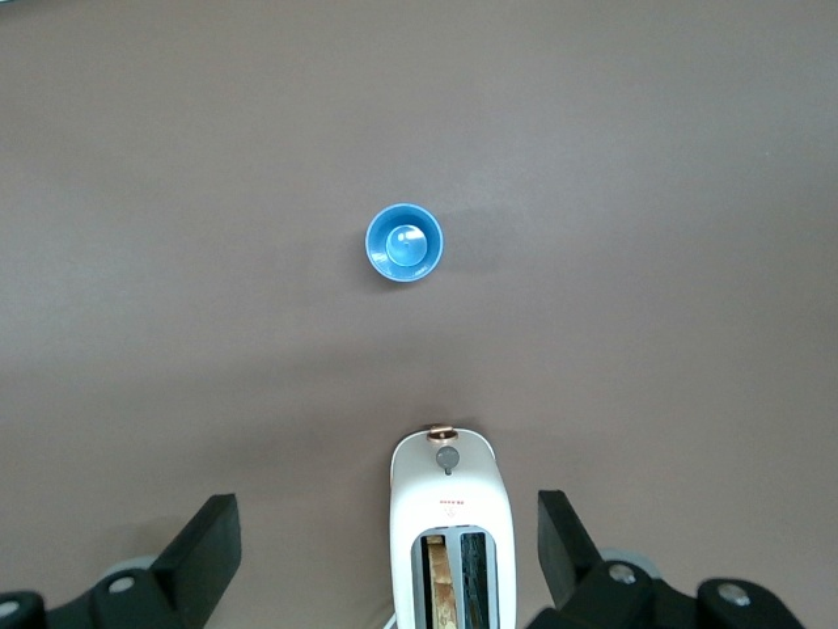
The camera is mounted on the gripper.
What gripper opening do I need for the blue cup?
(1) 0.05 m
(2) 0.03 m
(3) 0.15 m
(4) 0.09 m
(4)

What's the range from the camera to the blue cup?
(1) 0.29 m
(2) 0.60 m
(2)

